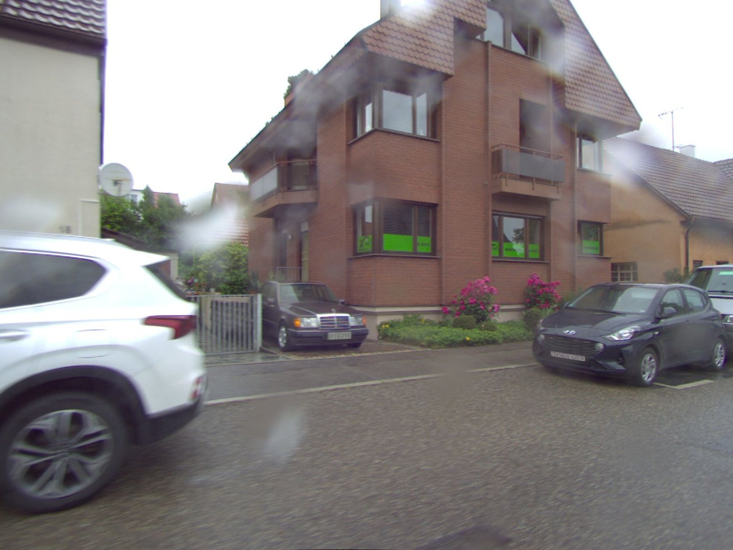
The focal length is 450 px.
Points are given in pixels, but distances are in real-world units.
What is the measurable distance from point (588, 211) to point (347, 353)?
11.1 meters

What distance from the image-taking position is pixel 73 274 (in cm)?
290

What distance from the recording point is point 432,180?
12.1 meters

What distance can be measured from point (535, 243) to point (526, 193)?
175 cm

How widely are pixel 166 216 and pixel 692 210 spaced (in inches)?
914

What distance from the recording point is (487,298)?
1197 cm

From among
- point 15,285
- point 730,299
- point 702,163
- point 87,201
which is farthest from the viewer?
point 702,163

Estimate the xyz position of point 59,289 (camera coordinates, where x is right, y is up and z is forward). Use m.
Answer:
(-2.00, -0.09, 2.85)

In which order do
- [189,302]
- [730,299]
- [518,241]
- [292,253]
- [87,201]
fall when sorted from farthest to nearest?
1. [292,253]
2. [518,241]
3. [730,299]
4. [87,201]
5. [189,302]

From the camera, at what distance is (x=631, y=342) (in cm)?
659

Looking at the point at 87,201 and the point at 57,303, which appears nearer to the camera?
the point at 57,303

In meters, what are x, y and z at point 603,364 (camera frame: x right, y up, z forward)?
(3.42, -1.24, 6.67)

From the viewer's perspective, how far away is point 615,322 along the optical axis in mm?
6676

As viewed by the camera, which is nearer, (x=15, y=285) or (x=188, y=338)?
(x=15, y=285)

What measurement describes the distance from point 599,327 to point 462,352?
2636 mm

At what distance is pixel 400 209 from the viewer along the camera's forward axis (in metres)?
16.3

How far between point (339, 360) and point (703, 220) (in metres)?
18.6

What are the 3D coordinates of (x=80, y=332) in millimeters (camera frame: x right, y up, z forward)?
(-1818, -355, 2790)

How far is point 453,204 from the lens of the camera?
12493 millimetres

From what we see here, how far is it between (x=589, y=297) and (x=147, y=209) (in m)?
20.8

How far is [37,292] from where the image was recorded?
2.75 metres

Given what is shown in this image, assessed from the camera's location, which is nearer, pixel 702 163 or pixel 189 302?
pixel 189 302

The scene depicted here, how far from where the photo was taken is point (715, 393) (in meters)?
6.24
